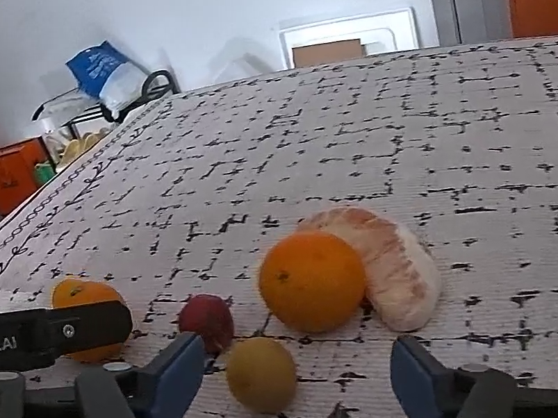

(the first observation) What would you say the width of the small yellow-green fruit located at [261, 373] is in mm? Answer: 26 millimetres
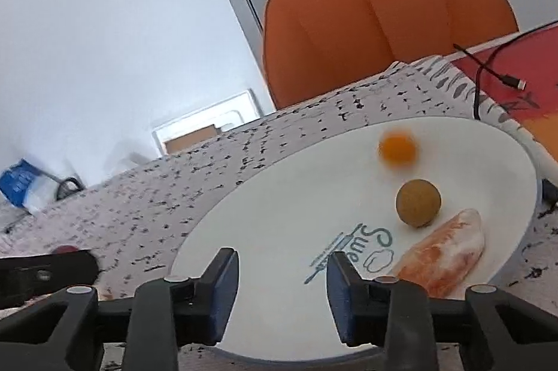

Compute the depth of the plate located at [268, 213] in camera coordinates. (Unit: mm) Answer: 301 millimetres
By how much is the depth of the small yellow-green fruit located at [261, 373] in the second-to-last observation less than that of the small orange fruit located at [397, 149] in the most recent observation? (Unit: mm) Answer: 113 millimetres
